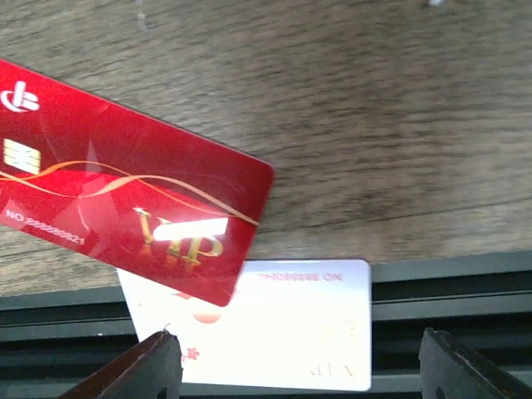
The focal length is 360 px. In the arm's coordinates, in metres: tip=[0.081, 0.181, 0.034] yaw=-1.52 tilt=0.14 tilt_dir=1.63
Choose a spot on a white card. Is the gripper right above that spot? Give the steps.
White card: at (293, 328)
Where the gripper would land: (311, 295)
Error right in the picture ≈ -0.006 m
Error up in the picture ≈ -0.015 m
Picture right, in the arm's axes = (cos(yaw), sin(yaw)) = (cos(-1.52), sin(-1.52)) = (0.051, -0.999)
Picture up, in the arm's axes = (-sin(yaw), cos(yaw)) = (0.999, 0.051)
Move = error right × picture right + error up × picture up = -0.006 × (0.051, -0.999) + (-0.015) × (0.999, 0.051) = (-0.015, 0.005) m
New position = tip + move = (0.081, 0.181) + (-0.015, 0.005) = (0.066, 0.186) m
Distance to move = √((-0.015)² + 0.005²) = 0.016 m
Lined up (within 0.02 m)? 0.016 < 0.02, so yes
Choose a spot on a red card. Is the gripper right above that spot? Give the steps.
Red card: at (106, 181)
Where the gripper would land: (311, 295)
Error right in the picture ≈ -0.063 m
Error up in the picture ≈ 0.037 m
Picture right, in the arm's axes = (cos(yaw), sin(yaw)) = (cos(-1.52), sin(-1.52)) = (0.051, -0.999)
Picture up, in the arm's axes = (-sin(yaw), cos(yaw)) = (0.999, 0.051)
Move = error right × picture right + error up × picture up = -0.063 × (0.051, -0.999) + 0.037 × (0.999, 0.051) = (0.034, 0.065) m
New position = tip + move = (0.081, 0.181) + (0.034, 0.065) = (0.115, 0.246) m
Distance to move = √(0.034² + 0.065²) = 0.073 m
Lined up (within 0.02 m)? 0.073 ≥ 0.02, so no
